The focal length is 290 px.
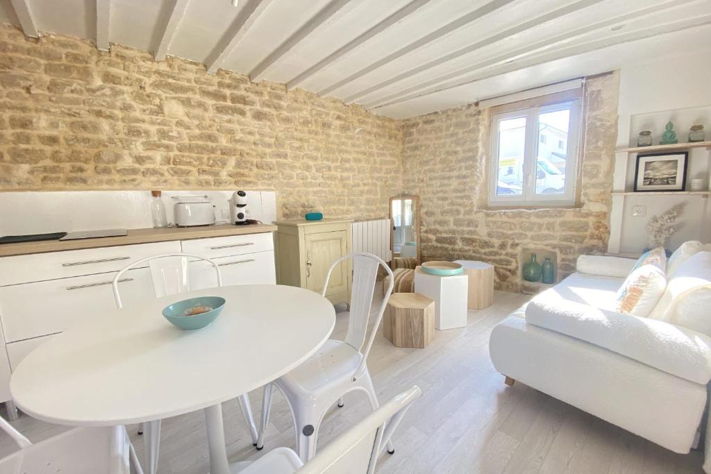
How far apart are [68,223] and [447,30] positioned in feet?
10.4

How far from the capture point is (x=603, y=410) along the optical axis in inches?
55.6

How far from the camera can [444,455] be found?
55.1 inches

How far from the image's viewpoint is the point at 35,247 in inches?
65.0

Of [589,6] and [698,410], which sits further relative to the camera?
[589,6]

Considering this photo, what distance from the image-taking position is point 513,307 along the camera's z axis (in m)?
3.21

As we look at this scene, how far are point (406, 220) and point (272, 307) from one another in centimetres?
366

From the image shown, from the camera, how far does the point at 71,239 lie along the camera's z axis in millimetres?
1808

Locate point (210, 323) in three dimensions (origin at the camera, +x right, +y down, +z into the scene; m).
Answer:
(-0.52, 0.31, 1.04)

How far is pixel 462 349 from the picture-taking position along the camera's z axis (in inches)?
93.0

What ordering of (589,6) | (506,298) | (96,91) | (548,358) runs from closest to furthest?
1. (548,358)
2. (589,6)
3. (96,91)
4. (506,298)

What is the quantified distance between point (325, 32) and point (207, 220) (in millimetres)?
1860

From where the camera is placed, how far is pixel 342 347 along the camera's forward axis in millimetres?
1498

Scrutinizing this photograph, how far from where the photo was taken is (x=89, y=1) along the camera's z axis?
1797 millimetres

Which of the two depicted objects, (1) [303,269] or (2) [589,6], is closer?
(2) [589,6]

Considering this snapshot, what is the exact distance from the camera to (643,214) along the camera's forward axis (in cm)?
285

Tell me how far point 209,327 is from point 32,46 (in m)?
2.61

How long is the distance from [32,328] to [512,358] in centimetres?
283

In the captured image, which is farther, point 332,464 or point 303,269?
point 303,269

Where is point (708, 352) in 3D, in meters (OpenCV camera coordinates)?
(1.40, 0.46, 1.15)

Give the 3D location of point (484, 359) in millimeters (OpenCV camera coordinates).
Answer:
(992, 936, 2223)

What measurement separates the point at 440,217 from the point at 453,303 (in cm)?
186

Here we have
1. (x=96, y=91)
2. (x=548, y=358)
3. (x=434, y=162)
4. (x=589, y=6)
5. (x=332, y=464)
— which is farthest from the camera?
(x=434, y=162)
